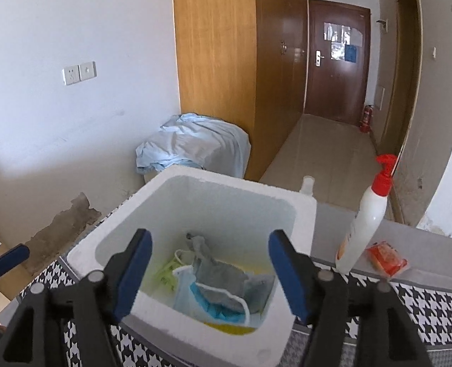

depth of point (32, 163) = 2.3 feet
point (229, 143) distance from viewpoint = 4.2 feet
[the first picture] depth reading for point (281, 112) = 6.5 feet
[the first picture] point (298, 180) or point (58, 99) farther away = Point (298, 180)
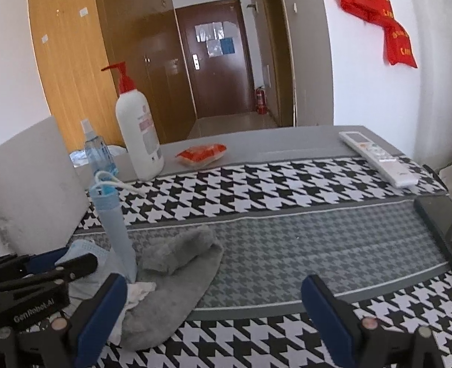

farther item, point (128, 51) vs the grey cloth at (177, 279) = Point (128, 51)
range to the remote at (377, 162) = 0.9 feet
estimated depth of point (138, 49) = 5.0 feet
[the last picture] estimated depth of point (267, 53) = 8.7 feet
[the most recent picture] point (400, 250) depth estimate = 0.5 feet
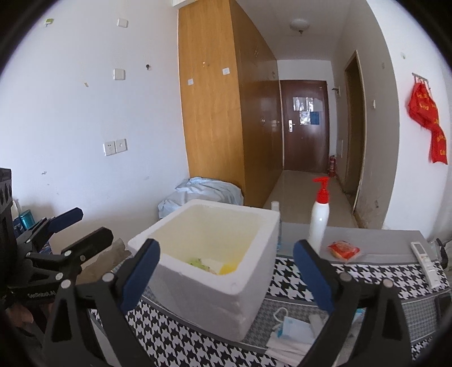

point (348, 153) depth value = 6.9 feet
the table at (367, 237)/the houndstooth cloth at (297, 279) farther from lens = The table
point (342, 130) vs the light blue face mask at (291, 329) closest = The light blue face mask at (291, 329)
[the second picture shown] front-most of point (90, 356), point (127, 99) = Point (90, 356)
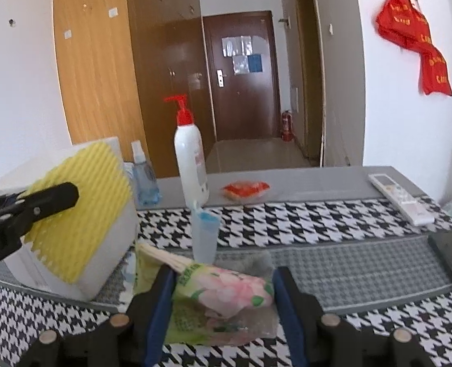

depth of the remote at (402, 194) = 1.2 feet
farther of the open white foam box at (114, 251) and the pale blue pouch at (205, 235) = The open white foam box
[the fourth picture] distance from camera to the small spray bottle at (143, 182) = 1.5 feet
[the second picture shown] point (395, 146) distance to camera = 4.0 feet
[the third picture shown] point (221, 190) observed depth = 4.6 feet
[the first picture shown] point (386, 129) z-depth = 6.6 feet
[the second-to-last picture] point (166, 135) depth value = 4.5 feet
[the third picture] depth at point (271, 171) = 8.4 feet
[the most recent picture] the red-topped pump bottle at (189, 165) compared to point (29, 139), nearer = The red-topped pump bottle at (189, 165)
